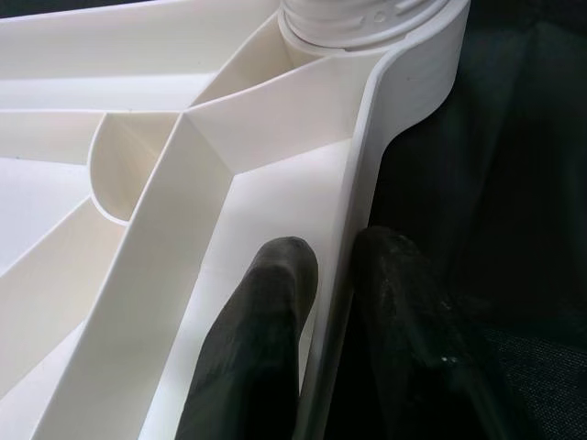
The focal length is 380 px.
How far is the spot at pixel (323, 161) from me, looking through this camera?
14.3 cm

How far is the spot at pixel (379, 367) from me, looking through this camera?
6.7 cm

How far is the spot at pixel (47, 363) from me, looking through this camera?
14.3 cm

How far is the spot at pixel (348, 276) from me, looking through this camera?
9.3 cm

How far is the spot at pixel (476, 269) from me, looking through this camera?
10.9 cm

How far is the spot at pixel (278, 43) from me, looking through this camera?
14.5 cm

